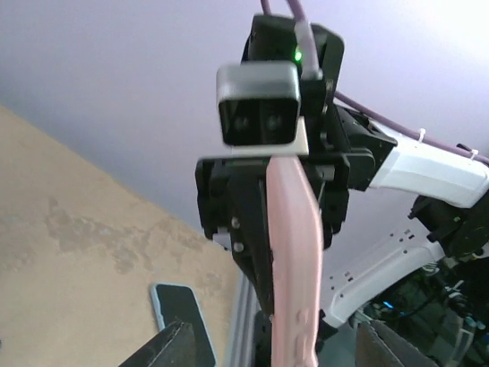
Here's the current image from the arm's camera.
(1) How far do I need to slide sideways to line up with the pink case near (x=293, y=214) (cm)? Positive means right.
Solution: 0.6
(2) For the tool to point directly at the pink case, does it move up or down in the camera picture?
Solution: up
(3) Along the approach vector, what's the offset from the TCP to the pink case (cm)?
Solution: 3.2
